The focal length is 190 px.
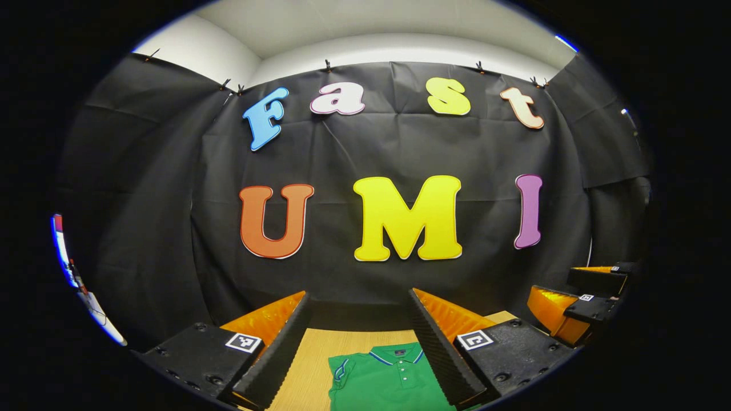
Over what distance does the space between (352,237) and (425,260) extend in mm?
240

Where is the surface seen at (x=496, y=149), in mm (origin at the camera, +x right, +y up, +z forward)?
(497, 248, 522)

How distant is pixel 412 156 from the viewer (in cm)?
54.5

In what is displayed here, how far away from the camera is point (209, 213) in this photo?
21.39 inches

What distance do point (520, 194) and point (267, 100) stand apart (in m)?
1.083

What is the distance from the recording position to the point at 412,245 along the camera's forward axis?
0.521m

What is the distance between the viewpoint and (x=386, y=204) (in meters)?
0.536

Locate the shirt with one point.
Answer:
(385, 380)

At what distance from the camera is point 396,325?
0.501 metres

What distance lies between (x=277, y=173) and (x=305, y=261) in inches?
13.45

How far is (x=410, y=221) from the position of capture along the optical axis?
52.7 centimetres

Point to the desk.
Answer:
(310,353)

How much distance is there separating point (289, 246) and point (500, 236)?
0.712 meters

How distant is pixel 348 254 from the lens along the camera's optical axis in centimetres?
53.2

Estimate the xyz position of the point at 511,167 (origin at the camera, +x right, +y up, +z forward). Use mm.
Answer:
(545, 171, 500)

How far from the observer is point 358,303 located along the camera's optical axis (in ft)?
1.670
